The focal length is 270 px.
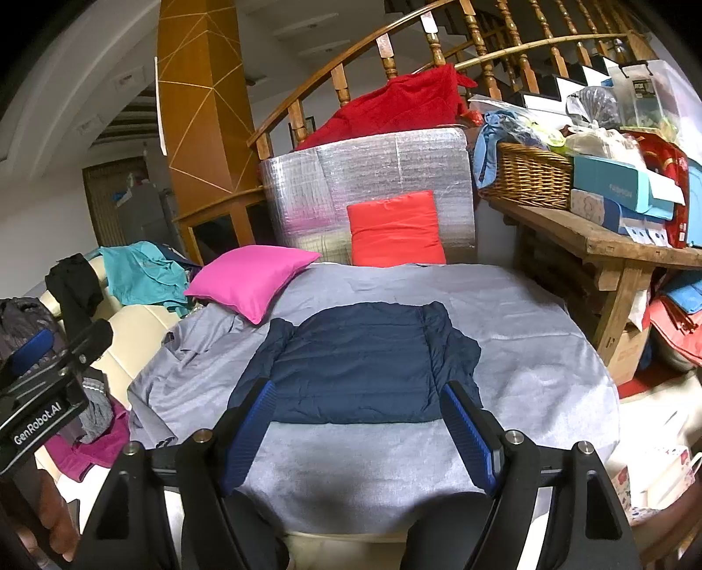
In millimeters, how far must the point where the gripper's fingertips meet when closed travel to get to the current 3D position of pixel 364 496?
352

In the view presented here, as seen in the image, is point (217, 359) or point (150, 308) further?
point (150, 308)

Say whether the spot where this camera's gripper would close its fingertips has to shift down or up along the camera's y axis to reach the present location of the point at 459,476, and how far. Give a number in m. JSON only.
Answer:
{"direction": "down", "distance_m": 0.224}

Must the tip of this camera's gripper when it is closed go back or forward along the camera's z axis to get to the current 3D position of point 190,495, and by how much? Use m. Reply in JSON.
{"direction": "back", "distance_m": 0.080}

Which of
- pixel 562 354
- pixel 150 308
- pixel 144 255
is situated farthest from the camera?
pixel 144 255

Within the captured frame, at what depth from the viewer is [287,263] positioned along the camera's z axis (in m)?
0.939

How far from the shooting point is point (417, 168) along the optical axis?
3.602 ft

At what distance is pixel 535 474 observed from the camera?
0.182ft

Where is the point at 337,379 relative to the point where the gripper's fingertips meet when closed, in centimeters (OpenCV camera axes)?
(-3.5, 9.1, 35.2)

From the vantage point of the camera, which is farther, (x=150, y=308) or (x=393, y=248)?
(x=393, y=248)

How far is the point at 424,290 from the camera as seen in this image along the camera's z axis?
2.786ft

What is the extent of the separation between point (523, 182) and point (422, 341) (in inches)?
25.66

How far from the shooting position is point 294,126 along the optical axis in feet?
3.661

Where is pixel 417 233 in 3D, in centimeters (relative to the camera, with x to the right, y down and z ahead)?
(26.6, -32.8, 110.8)

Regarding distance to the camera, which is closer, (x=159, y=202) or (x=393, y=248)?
(x=393, y=248)

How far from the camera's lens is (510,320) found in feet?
2.066

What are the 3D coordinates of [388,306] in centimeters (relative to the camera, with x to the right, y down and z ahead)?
(8.0, -0.8, 64.6)

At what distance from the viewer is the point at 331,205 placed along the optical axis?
1270 mm

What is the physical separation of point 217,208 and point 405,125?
957 mm

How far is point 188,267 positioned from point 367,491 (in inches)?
46.03

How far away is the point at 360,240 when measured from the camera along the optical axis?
1179 mm

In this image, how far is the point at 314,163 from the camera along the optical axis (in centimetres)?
115.4

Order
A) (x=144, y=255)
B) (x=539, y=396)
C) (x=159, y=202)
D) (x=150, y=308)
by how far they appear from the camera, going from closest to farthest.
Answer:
(x=539, y=396) < (x=150, y=308) < (x=144, y=255) < (x=159, y=202)

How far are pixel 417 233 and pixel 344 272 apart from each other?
36.1 cm

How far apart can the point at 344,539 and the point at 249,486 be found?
0.205m

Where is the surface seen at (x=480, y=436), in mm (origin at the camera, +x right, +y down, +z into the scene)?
(43, 43, 78)

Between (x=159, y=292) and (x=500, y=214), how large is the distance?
1557 mm
